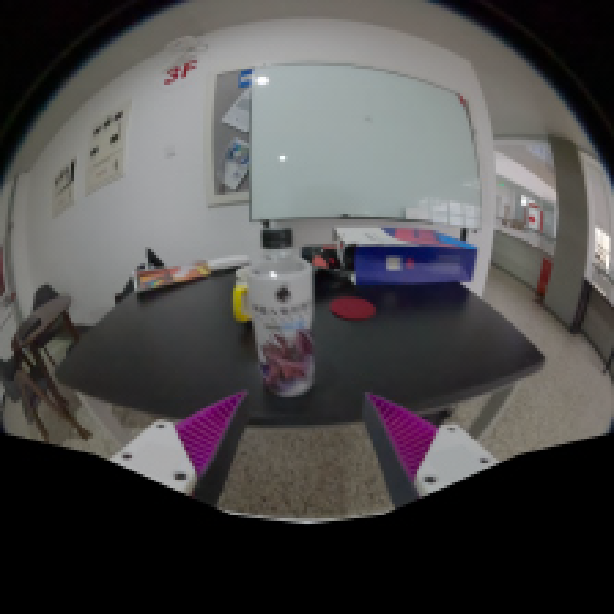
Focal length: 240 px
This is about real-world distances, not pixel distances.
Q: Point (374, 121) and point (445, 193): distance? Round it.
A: 49 cm.
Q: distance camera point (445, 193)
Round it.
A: 95 cm.
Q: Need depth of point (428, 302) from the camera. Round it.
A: 49 cm.
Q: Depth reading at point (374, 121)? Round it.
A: 83 cm.
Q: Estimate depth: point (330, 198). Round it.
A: 97 cm.
